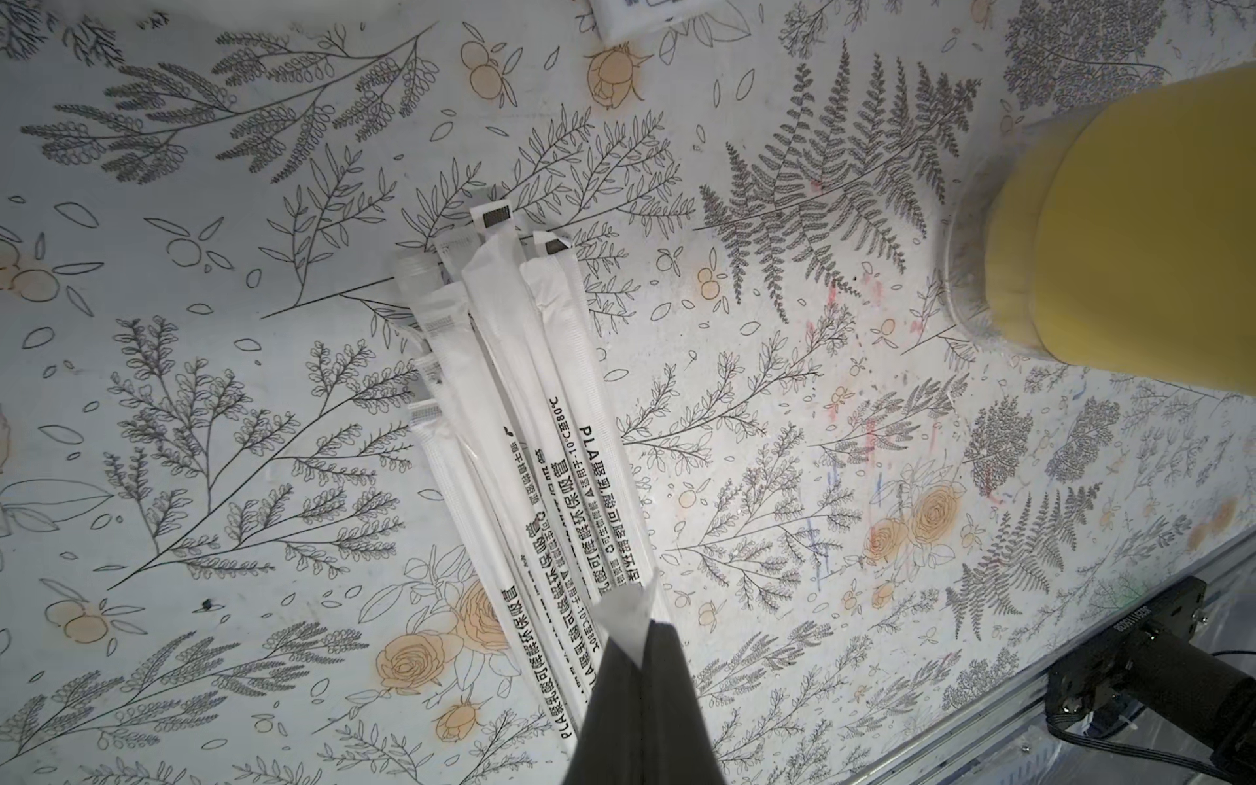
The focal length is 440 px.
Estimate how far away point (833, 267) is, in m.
0.21
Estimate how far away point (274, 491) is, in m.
0.16
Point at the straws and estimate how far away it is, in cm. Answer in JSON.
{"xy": [538, 420], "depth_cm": 17.2}
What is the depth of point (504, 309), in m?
0.16
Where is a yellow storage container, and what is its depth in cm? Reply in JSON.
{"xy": [1120, 224], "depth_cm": 15.9}
